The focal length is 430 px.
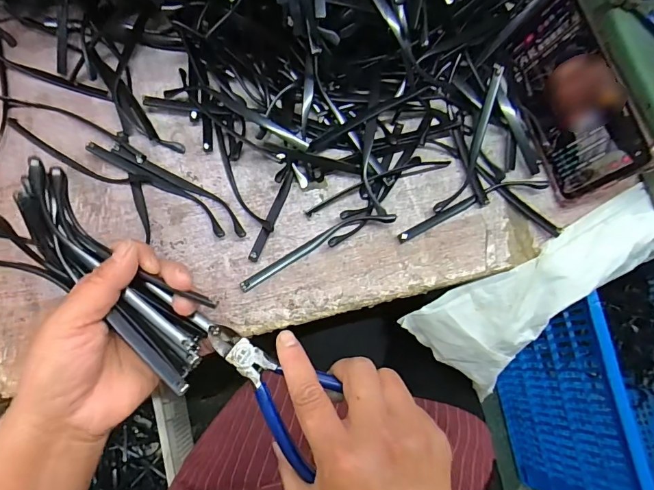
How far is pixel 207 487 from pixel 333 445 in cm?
22.0

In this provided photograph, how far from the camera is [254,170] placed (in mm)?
376

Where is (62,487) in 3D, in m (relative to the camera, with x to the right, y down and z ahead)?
(-0.148, 0.135, 0.222)

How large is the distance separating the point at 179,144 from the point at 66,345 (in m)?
0.21

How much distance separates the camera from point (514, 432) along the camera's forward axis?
1034mm

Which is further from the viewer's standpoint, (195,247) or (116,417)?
(195,247)

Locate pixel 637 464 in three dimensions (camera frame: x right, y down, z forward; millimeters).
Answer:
(473, 337, 682)

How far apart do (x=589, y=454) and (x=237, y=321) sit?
2.577 ft

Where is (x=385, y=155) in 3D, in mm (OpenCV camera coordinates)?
(50, -78, 390)

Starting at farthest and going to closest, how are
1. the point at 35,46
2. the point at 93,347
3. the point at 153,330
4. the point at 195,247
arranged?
the point at 35,46 > the point at 195,247 > the point at 153,330 > the point at 93,347

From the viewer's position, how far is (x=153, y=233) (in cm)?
34.9

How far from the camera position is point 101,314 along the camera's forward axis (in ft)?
0.74

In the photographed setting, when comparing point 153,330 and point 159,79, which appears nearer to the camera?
point 153,330

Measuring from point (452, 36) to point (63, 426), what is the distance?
40.2 cm

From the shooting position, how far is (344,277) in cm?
35.9

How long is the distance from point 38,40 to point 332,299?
1.186ft

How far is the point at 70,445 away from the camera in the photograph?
220 millimetres

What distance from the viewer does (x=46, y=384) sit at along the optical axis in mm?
208

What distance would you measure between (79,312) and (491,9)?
16.57 inches

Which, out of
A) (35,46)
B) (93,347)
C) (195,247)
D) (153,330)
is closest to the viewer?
(93,347)

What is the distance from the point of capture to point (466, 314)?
0.40 metres

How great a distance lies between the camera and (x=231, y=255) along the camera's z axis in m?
0.35
